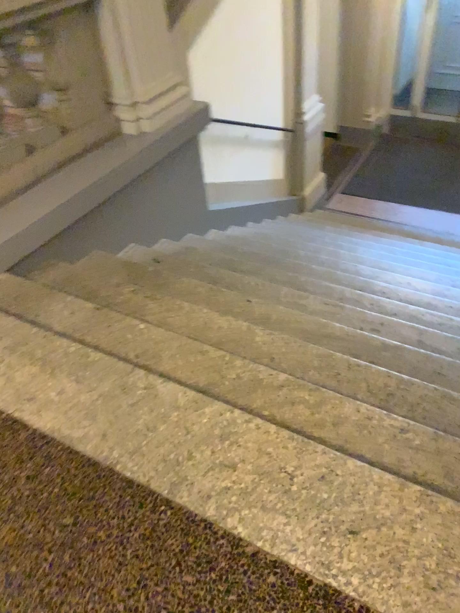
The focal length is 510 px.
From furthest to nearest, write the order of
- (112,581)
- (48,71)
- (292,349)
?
(48,71), (292,349), (112,581)

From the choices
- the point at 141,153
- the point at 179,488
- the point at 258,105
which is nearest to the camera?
the point at 179,488

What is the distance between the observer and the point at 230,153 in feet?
15.1

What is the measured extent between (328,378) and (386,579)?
35.5 inches

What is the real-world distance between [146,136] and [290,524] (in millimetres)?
2802

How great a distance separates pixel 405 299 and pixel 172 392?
2056 millimetres

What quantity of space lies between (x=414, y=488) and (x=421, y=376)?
34.0 inches

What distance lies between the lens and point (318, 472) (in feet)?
4.77

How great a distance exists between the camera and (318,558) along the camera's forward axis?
1.28m

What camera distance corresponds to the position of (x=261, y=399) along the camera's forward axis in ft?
6.10

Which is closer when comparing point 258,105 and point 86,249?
point 86,249

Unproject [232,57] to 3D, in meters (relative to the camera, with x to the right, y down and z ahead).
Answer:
(0.03, -1.99, 4.16)

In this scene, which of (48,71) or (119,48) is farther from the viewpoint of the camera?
(119,48)

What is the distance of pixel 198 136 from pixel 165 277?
5.59 ft

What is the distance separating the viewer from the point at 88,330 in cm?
220

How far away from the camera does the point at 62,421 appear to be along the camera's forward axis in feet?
5.48

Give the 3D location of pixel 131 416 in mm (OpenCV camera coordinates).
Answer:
(-319, 384, 1667)

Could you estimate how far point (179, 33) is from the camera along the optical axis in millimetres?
3514

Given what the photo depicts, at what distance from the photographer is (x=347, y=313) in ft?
9.35

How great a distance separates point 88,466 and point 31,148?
2.11 m

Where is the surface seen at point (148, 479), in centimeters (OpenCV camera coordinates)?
(-24, 53, 149)

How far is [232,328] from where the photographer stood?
7.93 ft

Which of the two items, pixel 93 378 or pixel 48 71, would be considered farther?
pixel 48 71
